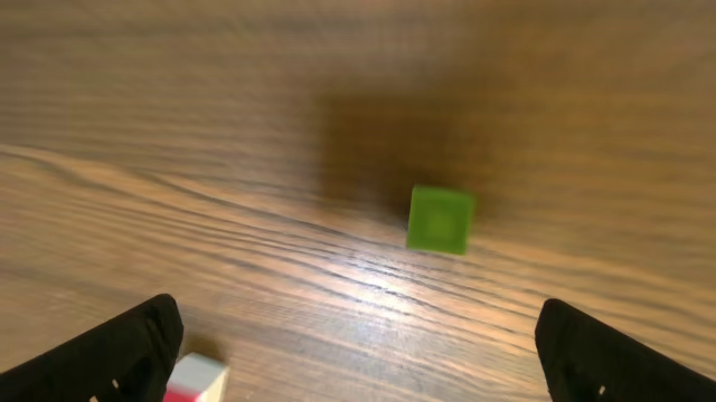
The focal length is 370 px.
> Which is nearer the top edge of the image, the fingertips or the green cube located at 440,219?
the green cube located at 440,219
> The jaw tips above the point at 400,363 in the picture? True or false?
true
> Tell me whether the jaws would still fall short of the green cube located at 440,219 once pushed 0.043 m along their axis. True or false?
true
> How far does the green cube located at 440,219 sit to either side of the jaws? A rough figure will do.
4 cm to the right
